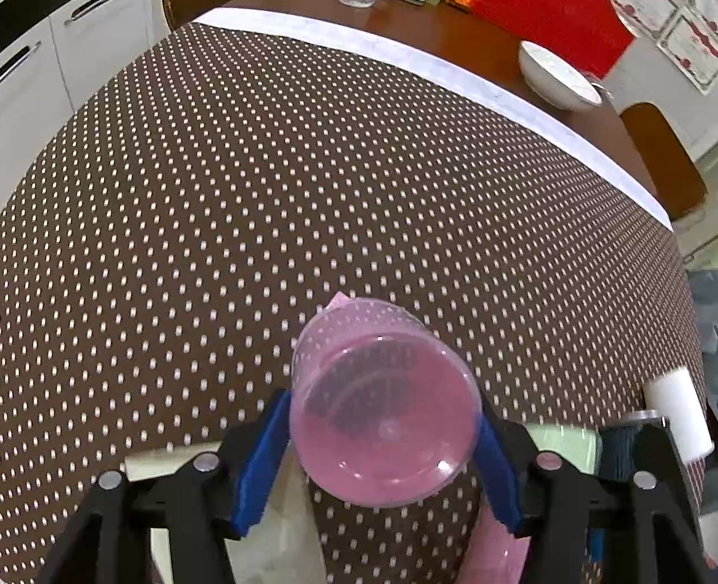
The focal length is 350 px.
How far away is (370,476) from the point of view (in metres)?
0.099

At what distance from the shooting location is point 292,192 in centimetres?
26.1

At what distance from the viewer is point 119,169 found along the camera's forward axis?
9.17 inches

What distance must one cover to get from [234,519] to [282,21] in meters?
0.582

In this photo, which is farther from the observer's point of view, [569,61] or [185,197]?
[569,61]

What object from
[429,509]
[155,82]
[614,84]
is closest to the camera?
[429,509]

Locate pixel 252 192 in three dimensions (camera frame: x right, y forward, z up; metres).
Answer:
(-0.083, 0.252, 0.077)

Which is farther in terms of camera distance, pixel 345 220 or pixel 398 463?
pixel 345 220

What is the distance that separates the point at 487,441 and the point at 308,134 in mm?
292

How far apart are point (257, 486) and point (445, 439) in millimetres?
57

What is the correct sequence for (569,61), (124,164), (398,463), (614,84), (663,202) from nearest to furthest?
(398,463), (124,164), (663,202), (569,61), (614,84)

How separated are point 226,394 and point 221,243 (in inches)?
4.07

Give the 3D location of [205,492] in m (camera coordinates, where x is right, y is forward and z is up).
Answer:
(-0.036, 0.065, -0.046)

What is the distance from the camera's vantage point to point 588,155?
44.1 cm

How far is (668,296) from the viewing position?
364mm

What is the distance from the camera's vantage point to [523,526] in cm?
6.0

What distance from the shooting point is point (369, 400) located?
0.098m

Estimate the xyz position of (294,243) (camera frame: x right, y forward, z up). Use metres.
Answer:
(-0.046, 0.241, 0.034)

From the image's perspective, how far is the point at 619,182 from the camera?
0.443 metres

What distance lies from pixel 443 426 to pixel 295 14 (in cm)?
59.8

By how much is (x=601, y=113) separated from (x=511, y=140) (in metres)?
0.471

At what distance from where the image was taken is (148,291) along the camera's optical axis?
199 mm

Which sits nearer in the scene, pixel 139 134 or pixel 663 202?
pixel 139 134
